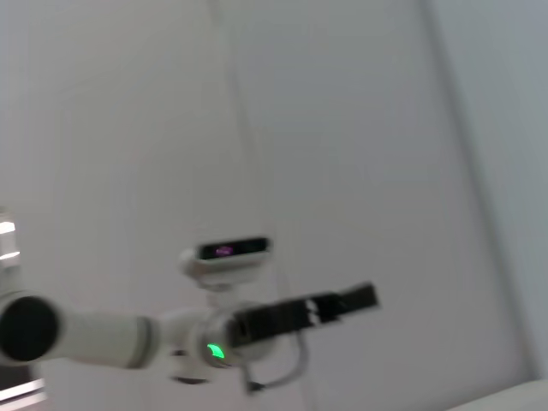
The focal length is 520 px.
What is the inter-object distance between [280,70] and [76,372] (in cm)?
54.8

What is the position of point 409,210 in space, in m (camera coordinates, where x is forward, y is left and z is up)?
(0.845, -0.211, -0.005)

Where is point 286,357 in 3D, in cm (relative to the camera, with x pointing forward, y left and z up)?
(78.9, -1.0, -22.8)

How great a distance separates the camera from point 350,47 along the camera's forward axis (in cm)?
85.4

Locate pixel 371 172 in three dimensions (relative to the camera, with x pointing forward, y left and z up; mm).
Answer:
(840, -148, 56)

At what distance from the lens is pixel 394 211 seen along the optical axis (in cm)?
84.0

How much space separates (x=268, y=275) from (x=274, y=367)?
0.454 ft

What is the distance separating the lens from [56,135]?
77.5 centimetres

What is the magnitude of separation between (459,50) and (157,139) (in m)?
0.494

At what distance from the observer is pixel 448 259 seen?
0.846 meters

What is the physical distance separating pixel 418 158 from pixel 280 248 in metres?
0.274

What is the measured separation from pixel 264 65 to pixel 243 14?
0.289 ft

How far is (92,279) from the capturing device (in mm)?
757

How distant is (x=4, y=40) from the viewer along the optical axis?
2.572 ft

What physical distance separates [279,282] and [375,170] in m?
0.238

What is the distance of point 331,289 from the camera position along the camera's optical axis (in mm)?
812

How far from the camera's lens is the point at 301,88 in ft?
2.737

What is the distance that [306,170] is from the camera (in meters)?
0.824
